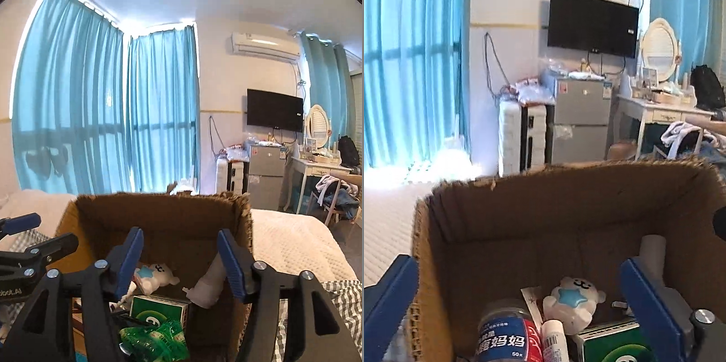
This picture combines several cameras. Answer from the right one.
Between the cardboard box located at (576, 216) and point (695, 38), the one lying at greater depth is point (695, 38).
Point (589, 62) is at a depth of one hundred ninety-six centimetres.
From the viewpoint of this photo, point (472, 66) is one hundred eighty-one centimetres away.
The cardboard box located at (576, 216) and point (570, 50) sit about one hundred eighty-eight centimetres from each other.
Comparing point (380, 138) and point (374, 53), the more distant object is point (380, 138).
